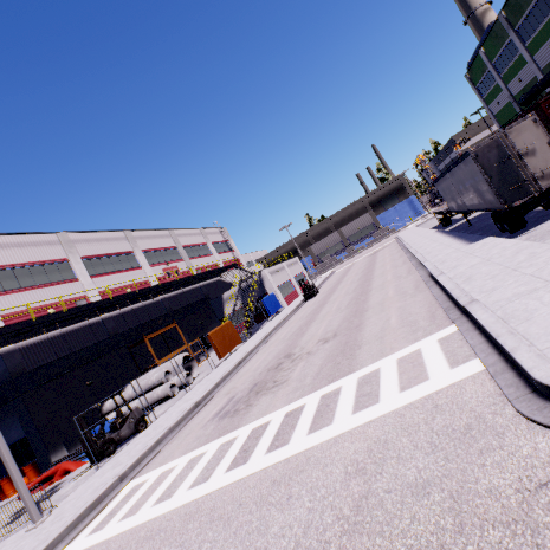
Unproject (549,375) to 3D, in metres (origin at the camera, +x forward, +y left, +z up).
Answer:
(4.69, -3.43, -1.24)

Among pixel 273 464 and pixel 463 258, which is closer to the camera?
pixel 273 464

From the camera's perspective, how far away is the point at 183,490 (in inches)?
359

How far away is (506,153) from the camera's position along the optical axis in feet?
44.9

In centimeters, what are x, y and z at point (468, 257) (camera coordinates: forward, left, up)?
(1380, -728, 70)

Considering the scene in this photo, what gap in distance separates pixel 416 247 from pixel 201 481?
21907 mm

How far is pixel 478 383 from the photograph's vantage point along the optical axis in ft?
19.9

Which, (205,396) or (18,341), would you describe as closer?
(205,396)

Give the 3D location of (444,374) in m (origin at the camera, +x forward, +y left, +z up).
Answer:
(7.02, -3.13, -1.80)

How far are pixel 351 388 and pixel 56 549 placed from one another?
26.9ft

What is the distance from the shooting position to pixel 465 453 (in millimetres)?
4788

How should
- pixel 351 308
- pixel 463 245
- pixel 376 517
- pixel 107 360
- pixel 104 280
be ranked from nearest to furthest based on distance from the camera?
1. pixel 376 517
2. pixel 463 245
3. pixel 351 308
4. pixel 107 360
5. pixel 104 280

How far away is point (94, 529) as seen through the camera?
33.3 ft

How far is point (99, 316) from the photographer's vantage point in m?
28.8

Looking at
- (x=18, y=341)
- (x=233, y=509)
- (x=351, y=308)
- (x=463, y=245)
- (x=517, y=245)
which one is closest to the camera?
(x=233, y=509)

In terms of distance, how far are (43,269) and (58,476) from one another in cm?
1524

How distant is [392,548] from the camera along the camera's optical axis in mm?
4160

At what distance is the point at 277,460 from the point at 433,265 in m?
11.5

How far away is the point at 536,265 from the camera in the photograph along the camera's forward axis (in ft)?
28.7

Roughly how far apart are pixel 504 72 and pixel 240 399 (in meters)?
46.7

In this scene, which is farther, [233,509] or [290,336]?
[290,336]

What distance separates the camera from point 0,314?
2413 cm

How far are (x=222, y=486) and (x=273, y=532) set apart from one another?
272cm
